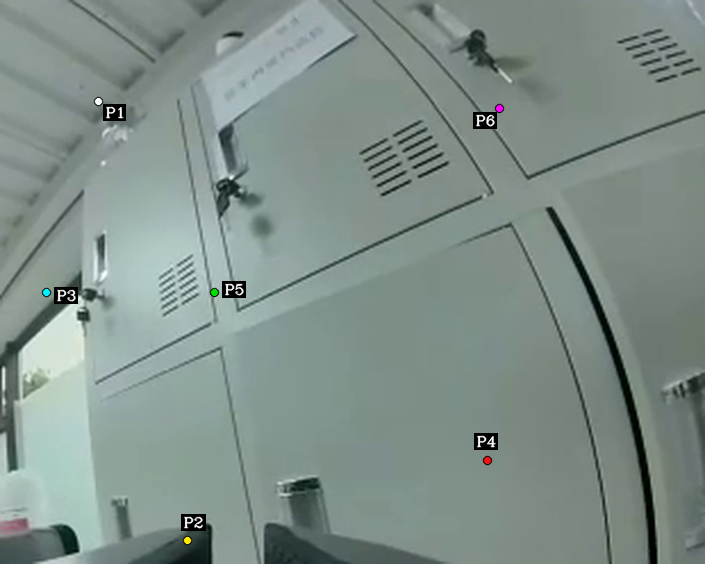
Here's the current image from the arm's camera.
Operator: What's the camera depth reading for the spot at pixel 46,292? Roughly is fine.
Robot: 72 inches.
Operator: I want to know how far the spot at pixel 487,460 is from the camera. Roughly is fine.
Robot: 9 inches.
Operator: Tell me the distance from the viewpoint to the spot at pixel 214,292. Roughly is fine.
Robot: 14 inches.
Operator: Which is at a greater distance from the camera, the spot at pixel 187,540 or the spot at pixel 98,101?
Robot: The spot at pixel 98,101.
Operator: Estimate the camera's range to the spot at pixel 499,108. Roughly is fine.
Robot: 12 inches.
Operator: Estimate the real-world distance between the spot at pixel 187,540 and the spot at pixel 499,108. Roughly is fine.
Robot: 15 inches.
